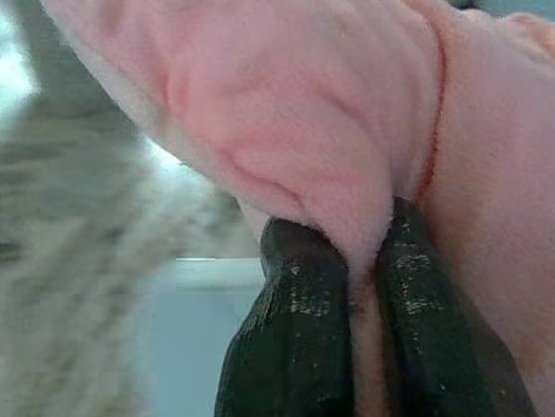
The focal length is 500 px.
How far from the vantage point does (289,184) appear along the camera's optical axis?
3.15 inches

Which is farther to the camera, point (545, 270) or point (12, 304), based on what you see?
point (12, 304)

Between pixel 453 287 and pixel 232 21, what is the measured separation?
61 millimetres

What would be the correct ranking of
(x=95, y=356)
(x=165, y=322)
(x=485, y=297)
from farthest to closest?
(x=95, y=356) > (x=165, y=322) > (x=485, y=297)

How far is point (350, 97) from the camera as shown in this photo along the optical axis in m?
0.084

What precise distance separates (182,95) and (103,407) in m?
0.947

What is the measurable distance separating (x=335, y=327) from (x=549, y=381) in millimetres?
38

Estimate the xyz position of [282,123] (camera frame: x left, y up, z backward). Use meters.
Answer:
(-0.001, 0.014, -0.081)

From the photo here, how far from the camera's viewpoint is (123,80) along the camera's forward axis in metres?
0.102

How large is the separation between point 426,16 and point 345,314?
80 mm

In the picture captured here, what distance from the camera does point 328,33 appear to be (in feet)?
0.290

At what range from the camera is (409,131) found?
0.092 metres

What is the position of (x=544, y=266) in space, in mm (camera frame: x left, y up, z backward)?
(-46, -10, -81)

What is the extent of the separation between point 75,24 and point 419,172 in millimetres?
77

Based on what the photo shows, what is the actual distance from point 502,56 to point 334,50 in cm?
4.3

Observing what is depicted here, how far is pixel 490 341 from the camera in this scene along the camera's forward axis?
0.061m

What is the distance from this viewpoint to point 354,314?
0.072 m

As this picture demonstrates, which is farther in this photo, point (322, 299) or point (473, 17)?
point (473, 17)

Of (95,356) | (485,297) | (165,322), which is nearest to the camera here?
(485,297)

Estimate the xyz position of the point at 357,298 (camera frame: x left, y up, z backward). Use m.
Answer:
(-0.012, -0.013, -0.073)

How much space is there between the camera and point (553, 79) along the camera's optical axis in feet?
0.341

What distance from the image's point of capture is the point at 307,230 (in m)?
0.078

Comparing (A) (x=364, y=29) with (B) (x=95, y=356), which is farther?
(B) (x=95, y=356)
